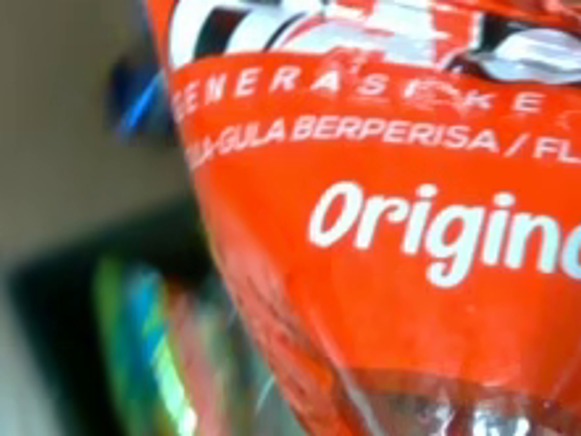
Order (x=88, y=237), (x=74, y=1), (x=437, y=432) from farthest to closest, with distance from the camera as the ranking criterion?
(x=74, y=1) → (x=88, y=237) → (x=437, y=432)

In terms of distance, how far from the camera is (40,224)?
1.178 ft

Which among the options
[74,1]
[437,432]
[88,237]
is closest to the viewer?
[437,432]

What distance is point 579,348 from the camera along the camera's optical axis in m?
0.076

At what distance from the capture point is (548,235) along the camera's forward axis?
0.265 ft

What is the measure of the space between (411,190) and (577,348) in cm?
2.4

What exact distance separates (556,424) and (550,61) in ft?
0.147

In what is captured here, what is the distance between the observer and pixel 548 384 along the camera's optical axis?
75 millimetres

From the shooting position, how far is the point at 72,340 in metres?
0.305

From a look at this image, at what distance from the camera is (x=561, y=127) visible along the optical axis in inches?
3.54

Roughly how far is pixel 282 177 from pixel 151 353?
21.8 cm

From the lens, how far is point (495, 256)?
0.081 meters

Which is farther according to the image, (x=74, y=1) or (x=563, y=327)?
(x=74, y=1)

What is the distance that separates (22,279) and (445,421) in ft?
0.977

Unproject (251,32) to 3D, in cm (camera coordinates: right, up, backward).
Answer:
(-0.4, 2.3, -10.9)

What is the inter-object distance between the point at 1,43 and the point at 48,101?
3.4 cm

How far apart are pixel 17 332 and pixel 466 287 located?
0.291m

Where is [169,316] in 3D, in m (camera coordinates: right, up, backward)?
(-0.039, -0.034, -0.308)

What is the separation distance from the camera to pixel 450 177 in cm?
8.8

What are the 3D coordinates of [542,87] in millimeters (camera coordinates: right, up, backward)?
(29, 15, -95)

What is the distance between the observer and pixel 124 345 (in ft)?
0.992
